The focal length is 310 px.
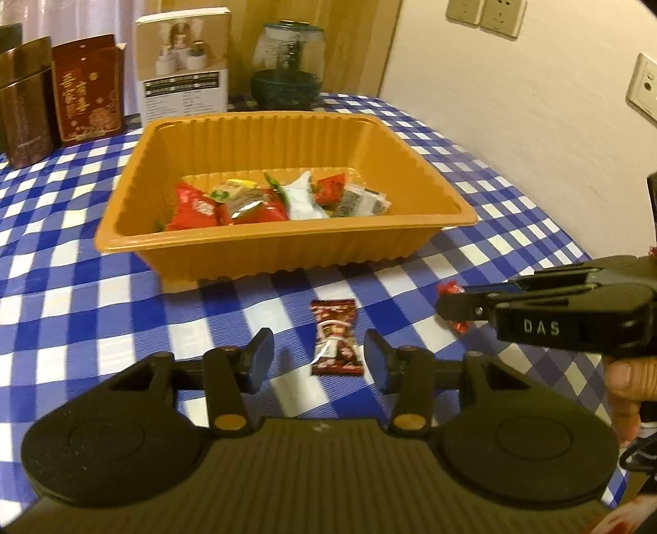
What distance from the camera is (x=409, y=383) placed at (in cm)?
7.6

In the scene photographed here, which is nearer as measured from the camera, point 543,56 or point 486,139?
point 543,56

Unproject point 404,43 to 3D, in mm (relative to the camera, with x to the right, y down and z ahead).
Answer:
(192, -493, 551)

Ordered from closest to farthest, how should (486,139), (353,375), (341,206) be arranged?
(353,375), (341,206), (486,139)

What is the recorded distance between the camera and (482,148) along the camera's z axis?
484mm

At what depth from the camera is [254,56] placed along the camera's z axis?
42.9cm

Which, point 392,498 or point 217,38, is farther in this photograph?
point 217,38

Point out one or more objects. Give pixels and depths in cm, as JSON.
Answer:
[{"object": "dark-red flat wrapper", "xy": [338, 337], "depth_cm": 18.7}, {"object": "ribbed orange plastic tray", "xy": [283, 247], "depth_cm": 20.1}]

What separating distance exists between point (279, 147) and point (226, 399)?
310mm

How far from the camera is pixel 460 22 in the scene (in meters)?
0.410

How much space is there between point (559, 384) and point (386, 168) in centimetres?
28.0

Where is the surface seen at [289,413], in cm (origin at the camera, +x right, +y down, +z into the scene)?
(-1.8, 8.9, 16.1)

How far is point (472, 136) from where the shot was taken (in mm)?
495

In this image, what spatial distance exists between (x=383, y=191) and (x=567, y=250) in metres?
0.298

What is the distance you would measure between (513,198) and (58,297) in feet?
1.894

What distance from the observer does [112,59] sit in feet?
0.936

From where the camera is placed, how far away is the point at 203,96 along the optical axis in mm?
373

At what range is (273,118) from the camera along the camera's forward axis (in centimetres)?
31.1
